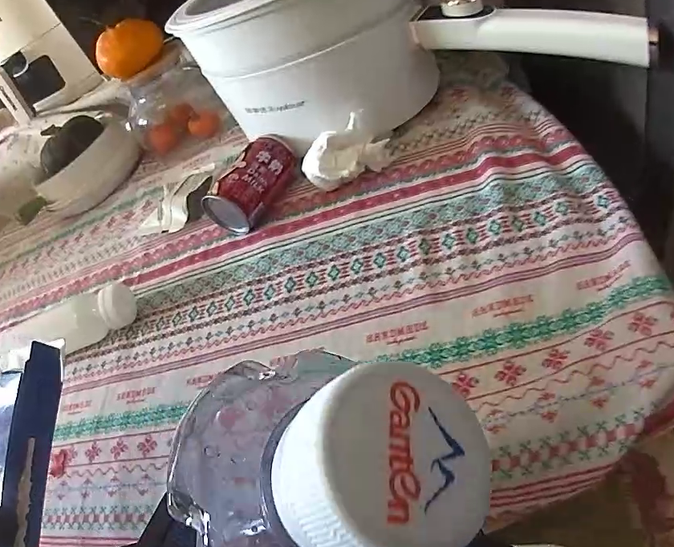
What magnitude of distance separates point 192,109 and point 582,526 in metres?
0.670

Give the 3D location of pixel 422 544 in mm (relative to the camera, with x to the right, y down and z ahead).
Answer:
(14, 43, 71)

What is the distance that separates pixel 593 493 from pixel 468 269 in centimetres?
33.7

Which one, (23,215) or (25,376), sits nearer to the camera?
(25,376)

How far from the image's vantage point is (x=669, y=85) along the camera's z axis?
1.066 feet

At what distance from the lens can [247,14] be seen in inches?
13.51

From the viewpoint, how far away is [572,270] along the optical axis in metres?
0.297

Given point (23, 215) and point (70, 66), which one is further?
point (70, 66)

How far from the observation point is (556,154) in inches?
15.04

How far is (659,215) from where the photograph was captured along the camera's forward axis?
41.6 cm

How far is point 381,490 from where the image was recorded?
0.073 m

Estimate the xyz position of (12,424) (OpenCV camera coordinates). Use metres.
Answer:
(-0.162, 0.068, 0.199)

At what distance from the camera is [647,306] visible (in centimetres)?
24.7

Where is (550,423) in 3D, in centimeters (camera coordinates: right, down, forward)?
(11.3, 7.4, 23.3)

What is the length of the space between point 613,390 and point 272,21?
34.4cm

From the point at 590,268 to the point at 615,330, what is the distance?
0.192 feet

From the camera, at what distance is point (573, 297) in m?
0.285

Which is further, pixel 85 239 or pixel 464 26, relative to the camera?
pixel 85 239

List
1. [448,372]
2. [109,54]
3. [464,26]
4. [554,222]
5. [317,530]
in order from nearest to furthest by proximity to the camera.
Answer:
[317,530] < [448,372] < [554,222] < [464,26] < [109,54]

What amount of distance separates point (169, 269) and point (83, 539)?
0.257m

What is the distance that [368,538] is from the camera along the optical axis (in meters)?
0.067

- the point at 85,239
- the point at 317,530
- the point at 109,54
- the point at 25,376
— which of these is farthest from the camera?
the point at 85,239

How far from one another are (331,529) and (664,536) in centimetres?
40.9
